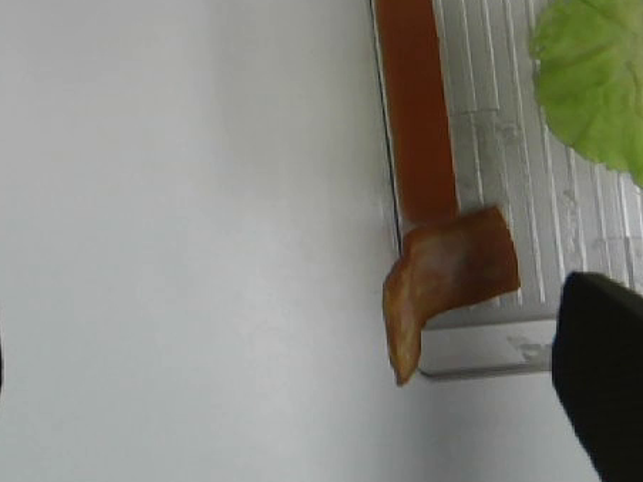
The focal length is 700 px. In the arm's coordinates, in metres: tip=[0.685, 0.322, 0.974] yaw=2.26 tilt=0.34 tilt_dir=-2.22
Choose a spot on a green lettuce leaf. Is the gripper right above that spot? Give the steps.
Green lettuce leaf: pixel (635, 34)
Spot straight below the gripper: (304, 188)
Gap right in the picture ≈ 0.150 m
Gap up in the picture ≈ 0.076 m
Picture right, in the arm's axes = (cos(yaw), sin(yaw)) = (cos(2.26), sin(2.26)) = (-0.636, 0.772)
Picture up, in the arm's axes = (-sin(yaw), cos(yaw)) = (-0.772, -0.636)
Move = gap right · picture right + gap up · picture up = 0.150 · (-0.636, 0.772) + 0.076 · (-0.772, -0.636) = (-0.154, 0.067) m
New position = tip + move = (0.685, 0.322) + (-0.154, 0.067) = (0.531, 0.389) m
Distance to move = √((-0.154)² + 0.067²) = 0.168 m
Lined up (within 0.02 m)? 0.168 ≥ 0.02, so no
